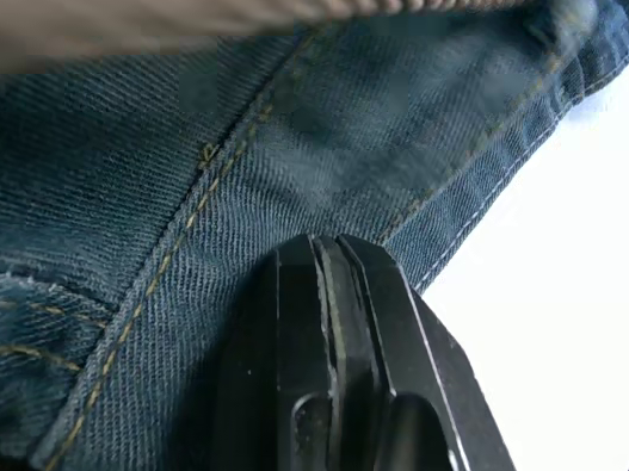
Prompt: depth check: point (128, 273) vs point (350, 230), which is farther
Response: point (350, 230)

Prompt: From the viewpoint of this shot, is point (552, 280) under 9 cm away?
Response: no

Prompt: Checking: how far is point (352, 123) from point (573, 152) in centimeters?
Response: 11.0 cm

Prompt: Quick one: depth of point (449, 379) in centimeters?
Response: 6.0 cm

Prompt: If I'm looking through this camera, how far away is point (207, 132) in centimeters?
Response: 8.2 cm

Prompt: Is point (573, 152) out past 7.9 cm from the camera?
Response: yes

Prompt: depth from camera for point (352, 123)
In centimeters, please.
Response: 10.1 cm

